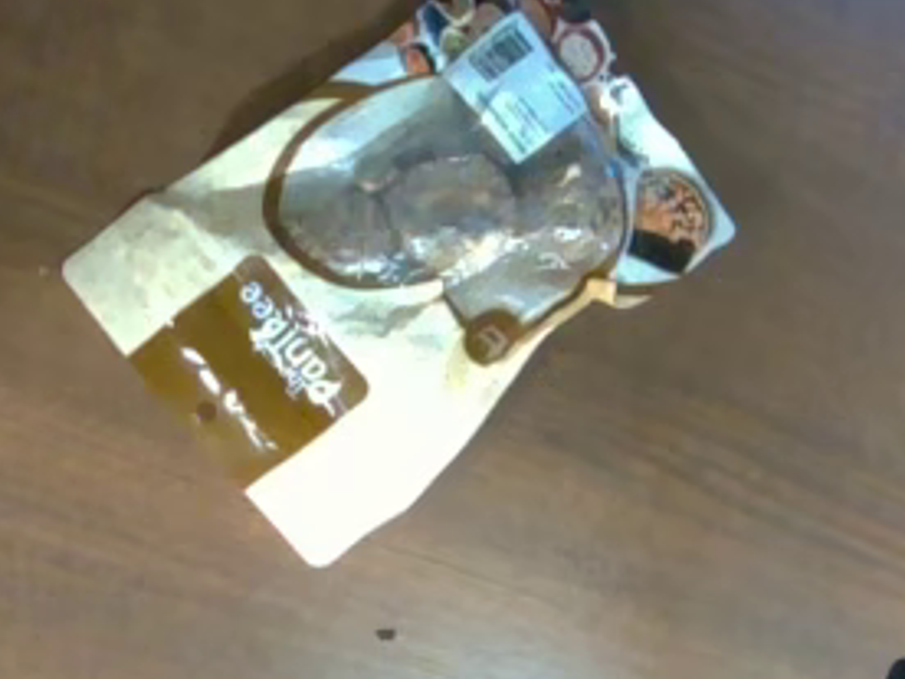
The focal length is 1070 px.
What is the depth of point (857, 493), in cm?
49.3
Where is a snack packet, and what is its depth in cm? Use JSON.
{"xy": [329, 293], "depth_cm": 40.8}
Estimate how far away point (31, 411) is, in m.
0.42
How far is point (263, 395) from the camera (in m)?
0.41
